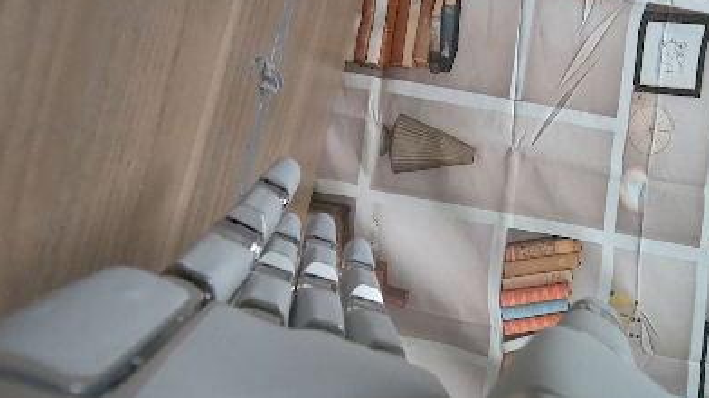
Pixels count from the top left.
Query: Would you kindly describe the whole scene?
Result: A grey robotic hand reaches in from the bottom of the view. Behind it is a creased sheet printed with shelves holding books, ornaments and a framed picture, and a brown wood-grain surface fills the left side.
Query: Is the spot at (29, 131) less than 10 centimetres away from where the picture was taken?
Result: No.
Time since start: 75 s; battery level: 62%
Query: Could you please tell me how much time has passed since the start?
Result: 75 s.
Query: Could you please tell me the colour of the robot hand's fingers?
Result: Grey.
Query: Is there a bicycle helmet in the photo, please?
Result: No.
